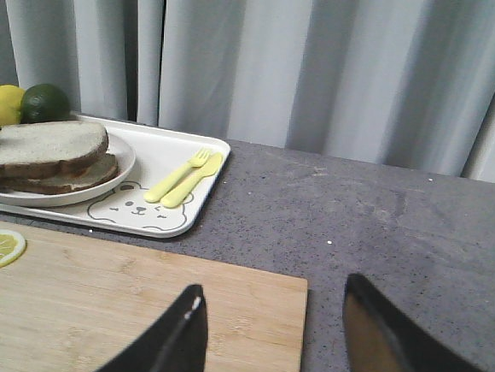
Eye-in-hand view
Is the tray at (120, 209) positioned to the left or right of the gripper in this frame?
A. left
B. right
A
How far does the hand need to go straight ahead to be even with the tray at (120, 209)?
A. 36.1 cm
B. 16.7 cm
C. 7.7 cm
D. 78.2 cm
A
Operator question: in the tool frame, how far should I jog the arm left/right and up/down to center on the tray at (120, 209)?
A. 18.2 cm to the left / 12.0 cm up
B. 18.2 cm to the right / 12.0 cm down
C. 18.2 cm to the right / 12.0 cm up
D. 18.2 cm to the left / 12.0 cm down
D
